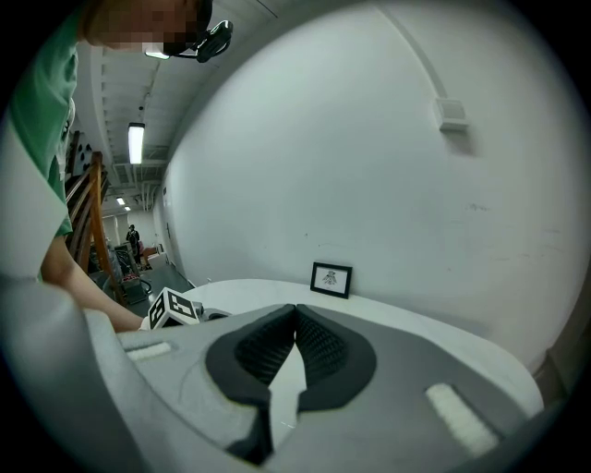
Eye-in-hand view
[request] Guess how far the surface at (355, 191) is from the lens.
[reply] The surface at (355, 191) sits about 0.419 m away.
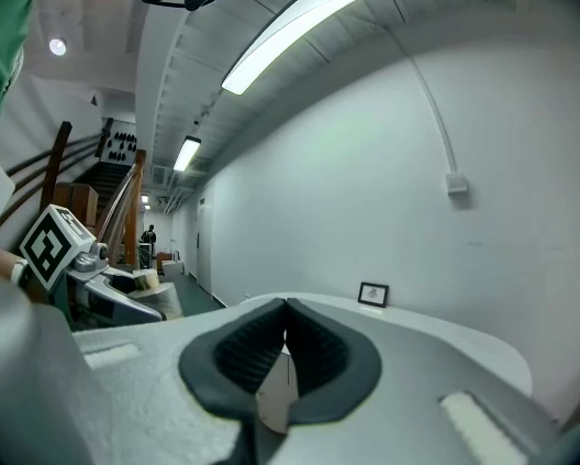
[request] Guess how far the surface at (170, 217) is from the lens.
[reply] The surface at (170, 217) sits about 4.787 m away.
